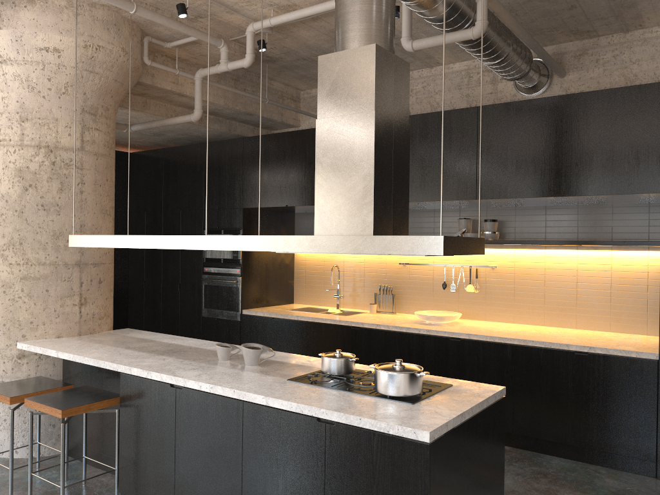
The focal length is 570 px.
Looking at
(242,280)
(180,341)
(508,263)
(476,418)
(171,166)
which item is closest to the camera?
(476,418)

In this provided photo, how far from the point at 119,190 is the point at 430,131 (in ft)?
15.3

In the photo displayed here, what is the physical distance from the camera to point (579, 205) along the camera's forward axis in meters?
5.61

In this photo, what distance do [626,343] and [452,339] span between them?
1443 mm

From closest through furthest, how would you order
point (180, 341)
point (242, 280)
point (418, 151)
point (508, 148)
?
point (180, 341)
point (508, 148)
point (418, 151)
point (242, 280)

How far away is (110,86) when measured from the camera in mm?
4947

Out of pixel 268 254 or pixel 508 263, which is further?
pixel 268 254

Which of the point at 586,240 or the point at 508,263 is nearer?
the point at 586,240

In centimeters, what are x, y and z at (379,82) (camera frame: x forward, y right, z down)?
(297, 26, -86)

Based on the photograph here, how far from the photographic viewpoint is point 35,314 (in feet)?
15.1

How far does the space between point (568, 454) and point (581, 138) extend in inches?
102

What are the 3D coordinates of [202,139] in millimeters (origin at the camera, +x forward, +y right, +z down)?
(7797, -1745, -1473)

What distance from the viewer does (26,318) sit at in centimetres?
458

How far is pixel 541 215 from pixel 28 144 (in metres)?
4.76

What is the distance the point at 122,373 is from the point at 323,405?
1.56m

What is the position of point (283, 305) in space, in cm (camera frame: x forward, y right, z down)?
(748, -60, 76)

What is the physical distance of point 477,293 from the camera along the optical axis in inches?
245

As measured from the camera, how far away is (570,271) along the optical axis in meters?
5.66

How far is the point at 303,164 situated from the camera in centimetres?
631

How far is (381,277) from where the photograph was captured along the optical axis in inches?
272

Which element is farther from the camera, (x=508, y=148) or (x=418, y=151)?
(x=418, y=151)

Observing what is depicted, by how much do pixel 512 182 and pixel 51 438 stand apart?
4414mm

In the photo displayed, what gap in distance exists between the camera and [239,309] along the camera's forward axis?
6859mm
